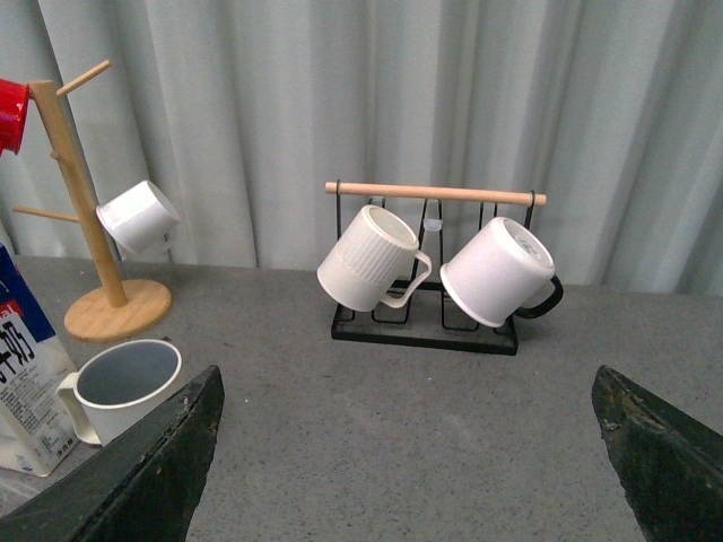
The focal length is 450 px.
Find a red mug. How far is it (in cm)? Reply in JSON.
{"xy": [14, 95], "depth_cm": 42.6}
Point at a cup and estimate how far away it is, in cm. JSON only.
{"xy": [377, 247], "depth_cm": 46.9}
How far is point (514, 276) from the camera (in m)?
0.451
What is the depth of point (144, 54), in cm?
57.4
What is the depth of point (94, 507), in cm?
6.0
